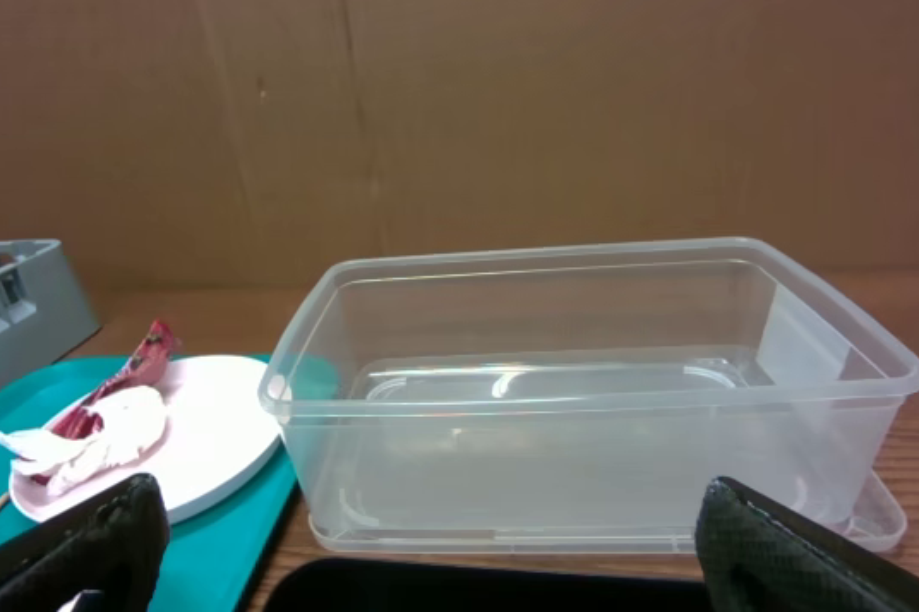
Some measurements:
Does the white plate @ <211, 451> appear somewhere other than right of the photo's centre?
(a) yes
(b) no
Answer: a
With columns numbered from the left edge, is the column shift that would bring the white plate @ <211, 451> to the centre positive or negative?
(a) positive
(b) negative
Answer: a
